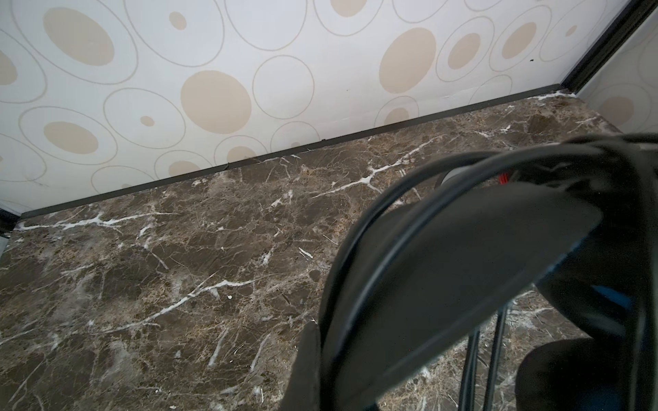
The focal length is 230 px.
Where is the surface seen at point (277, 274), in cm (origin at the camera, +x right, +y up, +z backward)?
(-7.1, -9.4, -33.4)

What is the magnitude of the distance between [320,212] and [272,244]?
3.53 inches

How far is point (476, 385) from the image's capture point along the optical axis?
0.261 metres

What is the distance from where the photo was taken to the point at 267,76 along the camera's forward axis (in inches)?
14.30

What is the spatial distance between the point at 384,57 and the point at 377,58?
0.040 ft

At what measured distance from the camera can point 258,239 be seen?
0.362 metres

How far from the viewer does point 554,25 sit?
420 mm

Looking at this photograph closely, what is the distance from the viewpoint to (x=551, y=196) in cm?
7.7

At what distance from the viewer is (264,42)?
32.5 cm

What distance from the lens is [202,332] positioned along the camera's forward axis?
30.2 centimetres

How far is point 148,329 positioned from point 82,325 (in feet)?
0.311

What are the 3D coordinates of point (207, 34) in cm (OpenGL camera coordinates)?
(-15.5, 20.9, -30.0)

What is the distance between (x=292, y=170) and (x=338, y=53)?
19.4cm

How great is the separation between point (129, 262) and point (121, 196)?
5.14 inches

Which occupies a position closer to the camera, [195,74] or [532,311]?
[532,311]

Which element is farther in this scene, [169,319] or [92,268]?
[92,268]

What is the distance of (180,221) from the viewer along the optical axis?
0.384 metres

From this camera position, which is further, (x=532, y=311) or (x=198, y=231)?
(x=198, y=231)

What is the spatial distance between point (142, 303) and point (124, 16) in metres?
0.339

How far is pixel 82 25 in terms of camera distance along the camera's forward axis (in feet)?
0.859

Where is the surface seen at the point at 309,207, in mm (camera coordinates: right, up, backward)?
(-27, -3, -386)
